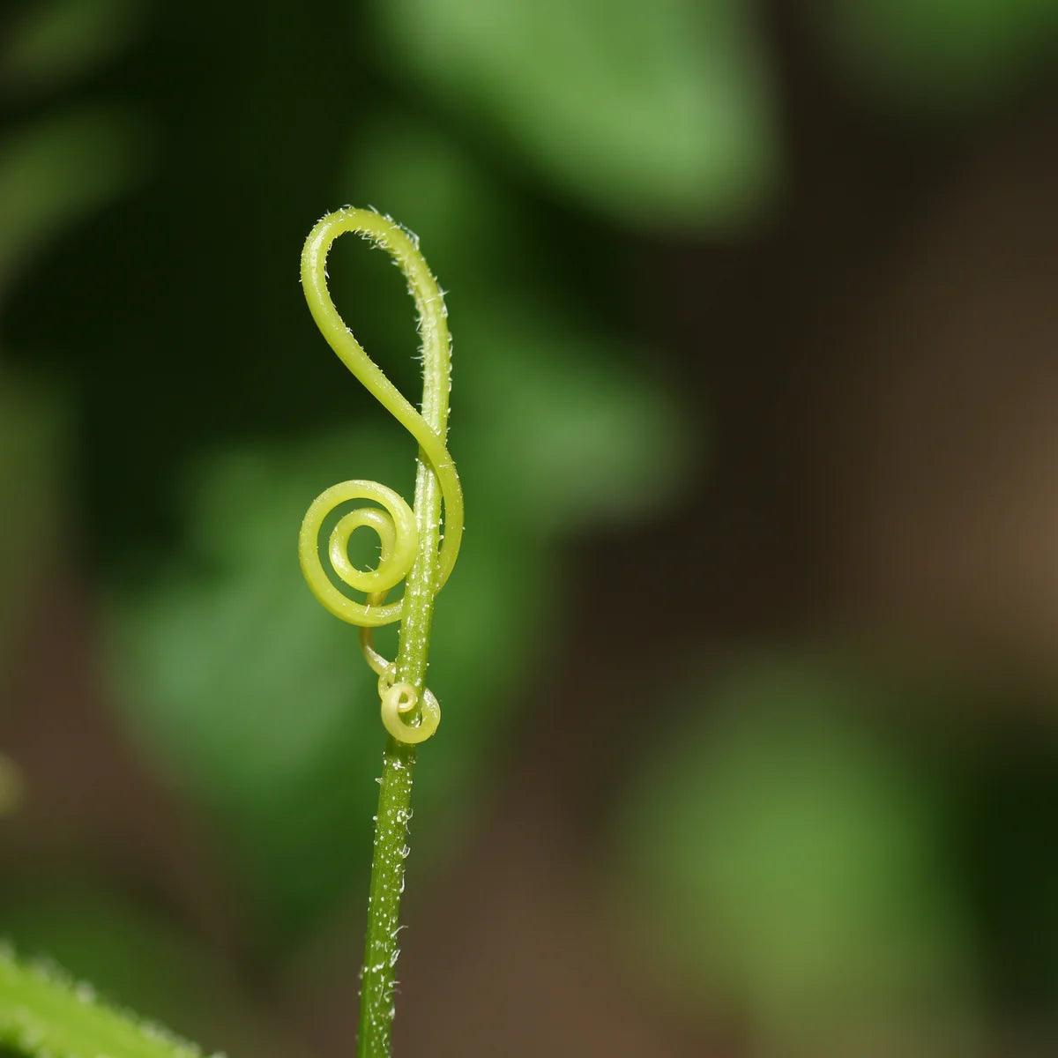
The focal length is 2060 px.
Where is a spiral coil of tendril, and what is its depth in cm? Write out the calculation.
Location: (391, 509)
Endpoints: (375, 212), (396, 737)
Size in the image = √((396 - 375)² + (737 - 212)²) = 525 px
True size ≈ 3.1 cm
Depth = focal length · true size / size in the image = 2060 · 3.1 / 525 = 12.2 cm
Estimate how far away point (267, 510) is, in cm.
16.4
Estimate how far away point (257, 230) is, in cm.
16.7
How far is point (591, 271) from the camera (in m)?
0.17
